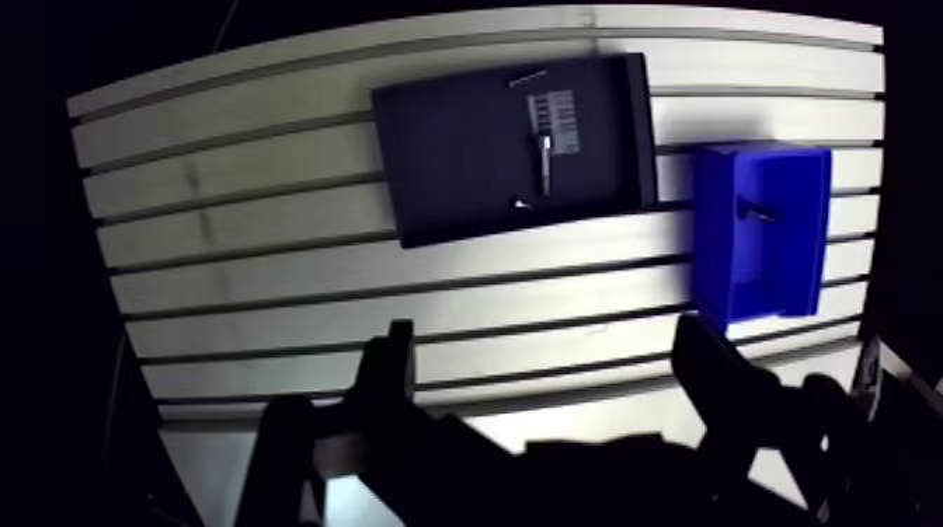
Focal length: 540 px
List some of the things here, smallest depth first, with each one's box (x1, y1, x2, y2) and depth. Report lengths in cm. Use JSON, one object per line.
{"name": "metal bolt", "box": [539, 135, 551, 196], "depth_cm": 39.9}
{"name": "black tray", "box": [373, 53, 657, 247], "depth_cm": 40.0}
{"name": "metal bolt", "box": [737, 198, 776, 223], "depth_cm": 42.7}
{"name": "blue plastic bin", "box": [693, 143, 832, 332], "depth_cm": 43.2}

